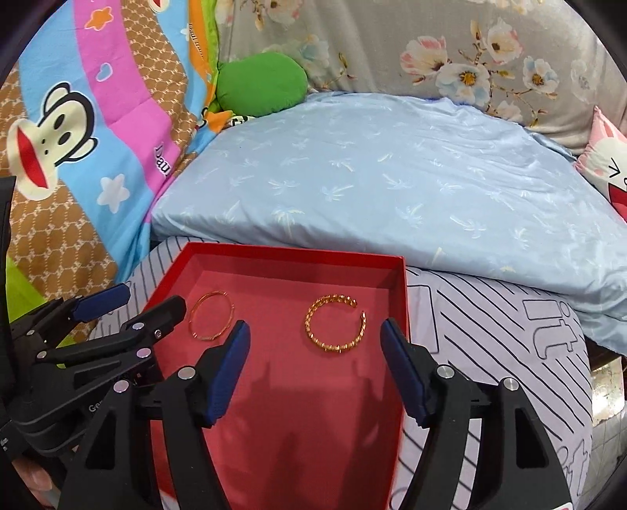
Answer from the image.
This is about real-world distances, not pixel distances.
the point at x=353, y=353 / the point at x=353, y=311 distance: 44mm
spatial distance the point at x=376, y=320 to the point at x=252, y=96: 795mm
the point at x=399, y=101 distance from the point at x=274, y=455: 935mm
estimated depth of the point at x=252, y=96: 650mm
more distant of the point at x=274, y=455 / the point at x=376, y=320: the point at x=376, y=320
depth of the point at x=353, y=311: 231mm
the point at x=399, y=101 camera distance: 662mm
